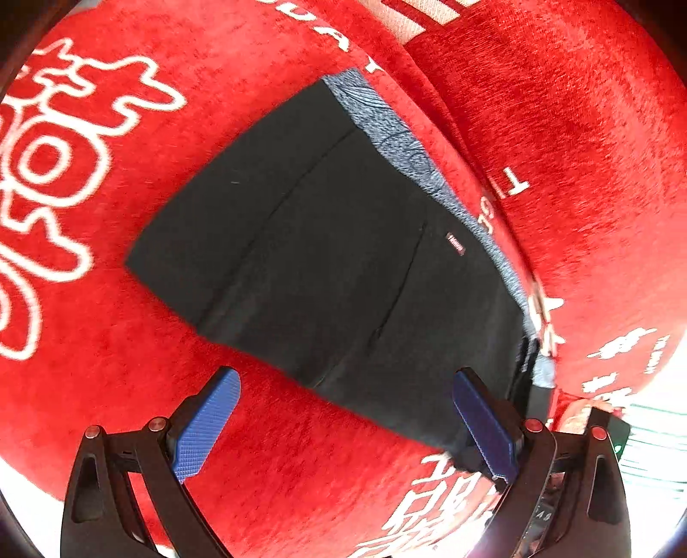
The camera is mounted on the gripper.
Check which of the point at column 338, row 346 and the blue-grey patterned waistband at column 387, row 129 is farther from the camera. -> The blue-grey patterned waistband at column 387, row 129.
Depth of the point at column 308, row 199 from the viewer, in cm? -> 13.3 centimetres.
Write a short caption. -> A robot gripper hovers over a dark garment laid on red plush fabric.
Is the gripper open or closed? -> The gripper is open, with its two fingers apart.
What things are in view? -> A black garment with a patterned blue-grey band, red plush fabric with white lettering and drawings, and two gripper fingers with blue pads are in view.
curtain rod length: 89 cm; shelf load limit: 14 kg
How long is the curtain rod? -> 89 cm
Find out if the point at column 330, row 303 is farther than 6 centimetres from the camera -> Yes.
